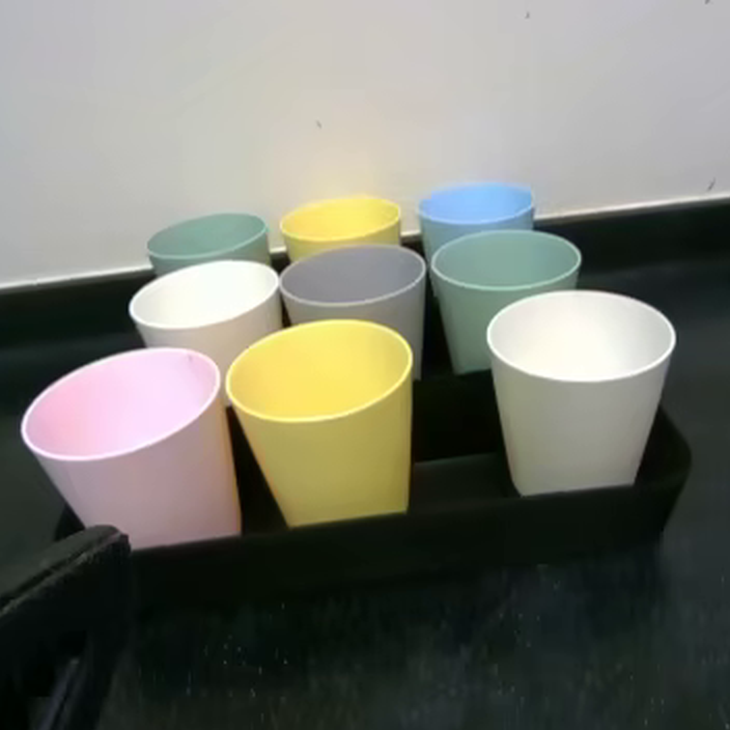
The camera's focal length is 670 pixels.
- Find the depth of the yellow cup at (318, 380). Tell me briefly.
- Looking through the camera, the yellow cup at (318, 380) is about 301 millimetres away.
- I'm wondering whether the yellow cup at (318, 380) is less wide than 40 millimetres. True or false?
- false
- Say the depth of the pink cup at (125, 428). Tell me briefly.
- In this image, the depth of the pink cup at (125, 428) is roughly 297 millimetres.
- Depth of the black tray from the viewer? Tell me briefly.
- The z-distance from the camera to the black tray is 274 millimetres.
